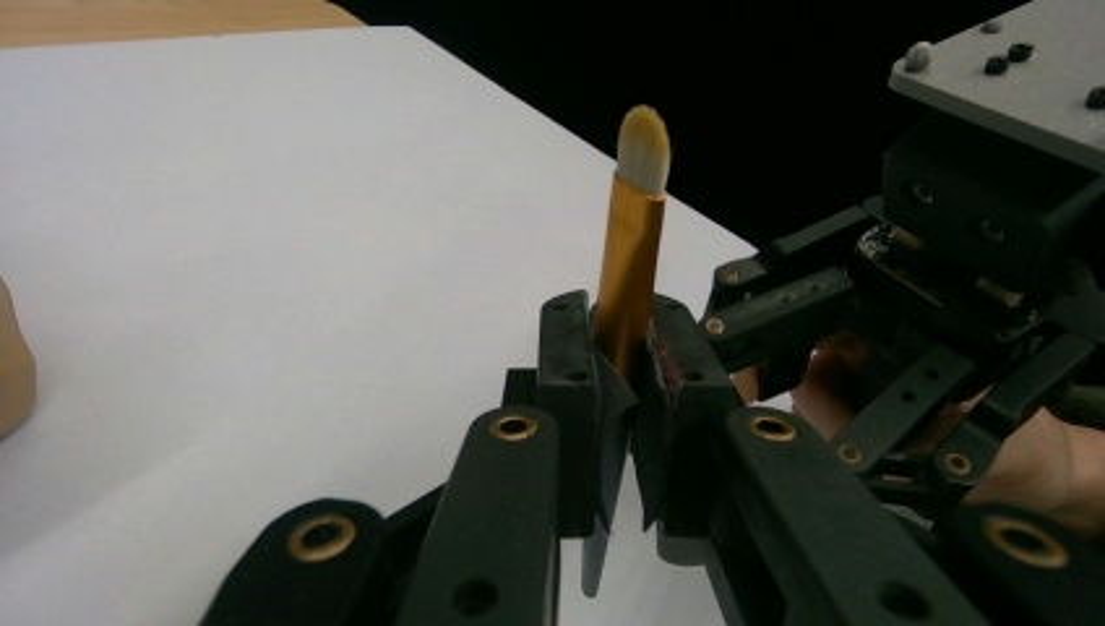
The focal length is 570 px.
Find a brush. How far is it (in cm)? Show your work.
Position in the image: (639, 196)
Opposite edges: (616, 368), (648, 109)
Span in the image = √((648 - 616)² + (368 - 109)²) = 261 px
Physical span ≈ 4.1 cm
Distance from the camera = focal length · physical span / span in the image = 570 · 4.1 / 261 = 9.0 cm
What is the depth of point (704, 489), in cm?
8.2
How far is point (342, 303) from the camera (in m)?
0.26
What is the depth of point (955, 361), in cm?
14.6
